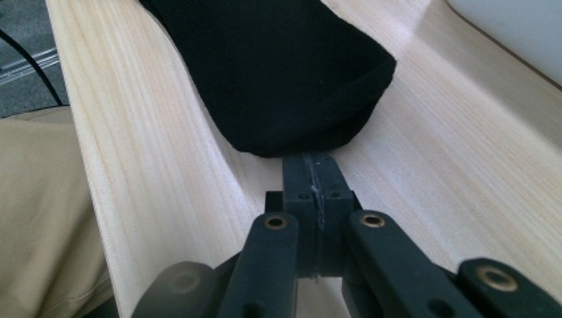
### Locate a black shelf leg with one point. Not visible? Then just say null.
null

### Quick check: how far is the spot at pixel (x=65, y=164) from the trouser leg at pixel (x=45, y=219)? Answer in mm. Not visible? Then just say null.
Best guess: 43 mm.

